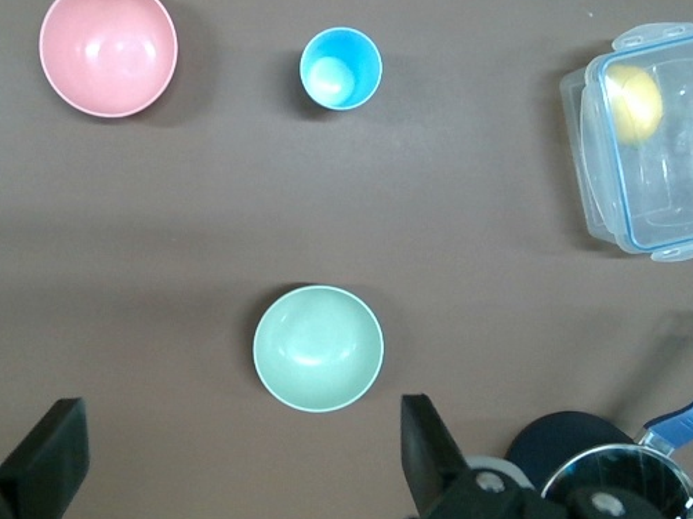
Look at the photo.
fingertip plane to the blue bowl @ (340, 66): 413 mm
gripper approach offset of the mint-green bowl @ (319, 344): 417 mm
offset from gripper axis to the blue bowl @ (340, 66): Right by 76 mm, up by 160 mm
the mint-green bowl @ (319, 344) lateral offset from the fingertips: Right by 58 mm
